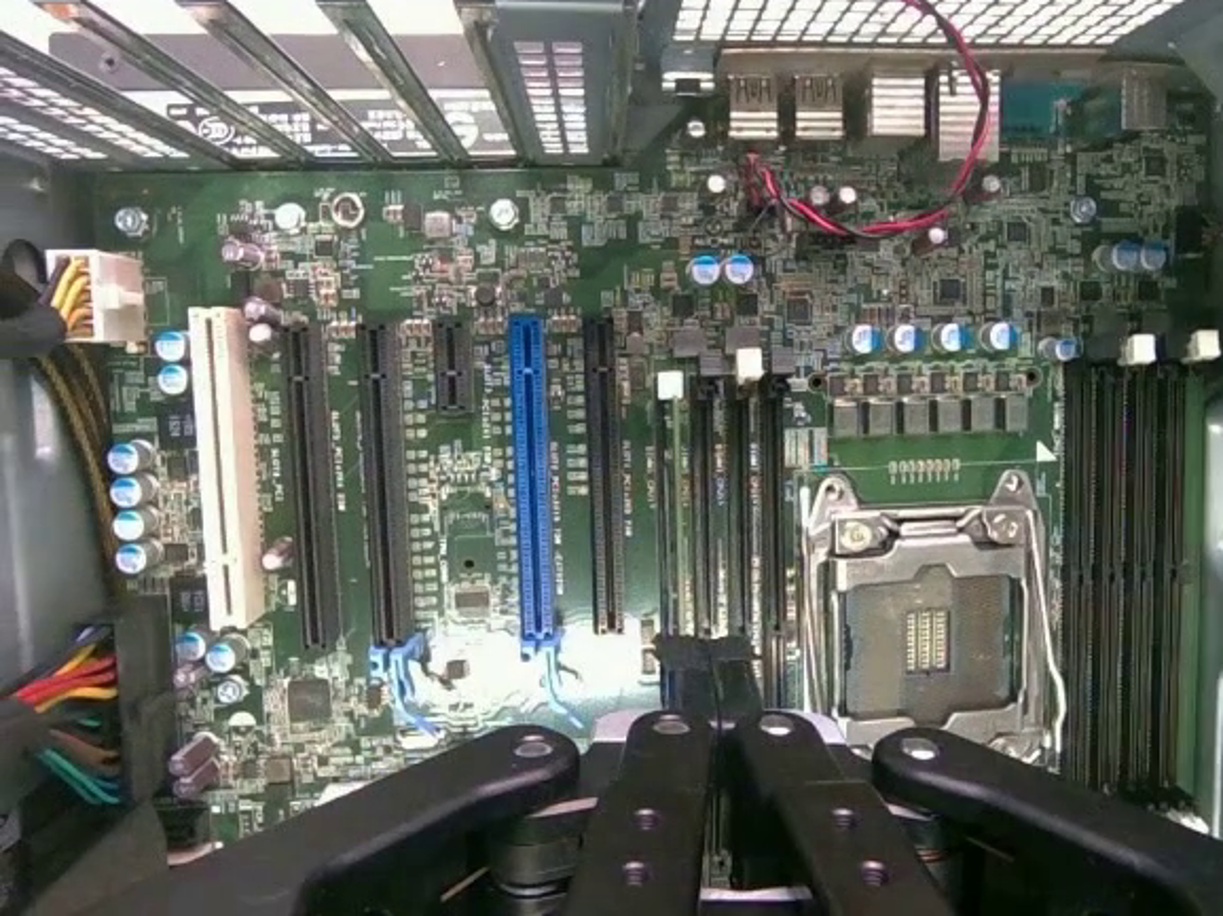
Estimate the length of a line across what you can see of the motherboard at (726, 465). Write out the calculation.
True size ≈ 27.2 cm
Endpoints: (124, 510), (1063, 440)
Size in the image = √((1063 - 124)² + (510 - 440)²) = 942 px
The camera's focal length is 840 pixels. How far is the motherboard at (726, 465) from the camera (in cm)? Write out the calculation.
Distance = focal length · true size / size in the image = 840 · 27.2 / 942 = 24.3 cm
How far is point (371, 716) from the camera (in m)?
0.241
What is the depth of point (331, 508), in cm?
23.5
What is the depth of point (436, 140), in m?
0.207
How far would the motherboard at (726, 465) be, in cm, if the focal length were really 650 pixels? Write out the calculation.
Distance = focal length · true size / size in the image = 650 · 27.2 / 942 = 18.8 cm
